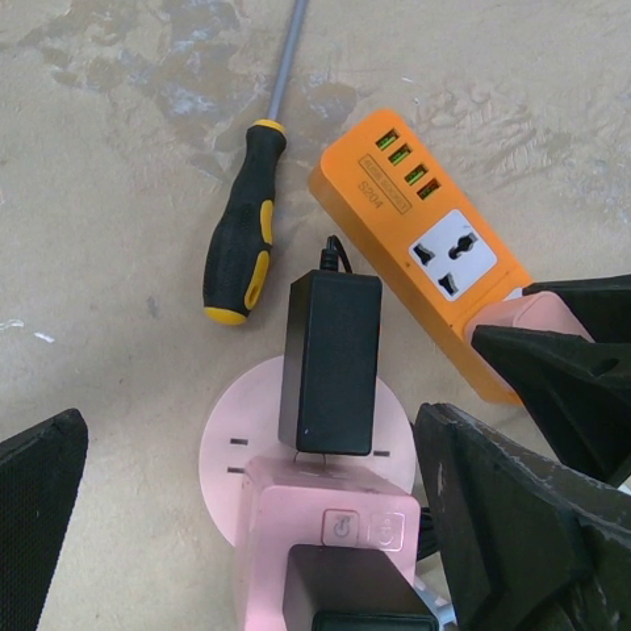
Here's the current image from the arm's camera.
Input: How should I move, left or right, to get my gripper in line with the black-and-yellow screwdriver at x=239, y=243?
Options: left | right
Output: left
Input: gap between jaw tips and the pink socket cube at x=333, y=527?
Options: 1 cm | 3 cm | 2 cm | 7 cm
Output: 7 cm
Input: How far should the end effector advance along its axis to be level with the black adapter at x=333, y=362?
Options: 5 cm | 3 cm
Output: 5 cm
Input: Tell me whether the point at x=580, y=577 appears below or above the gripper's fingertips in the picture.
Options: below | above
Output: below
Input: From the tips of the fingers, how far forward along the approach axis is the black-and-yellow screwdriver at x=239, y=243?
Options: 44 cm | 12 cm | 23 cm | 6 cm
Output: 12 cm
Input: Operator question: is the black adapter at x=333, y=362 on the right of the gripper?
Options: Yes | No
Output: Yes
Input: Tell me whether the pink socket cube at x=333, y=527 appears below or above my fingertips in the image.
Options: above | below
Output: below
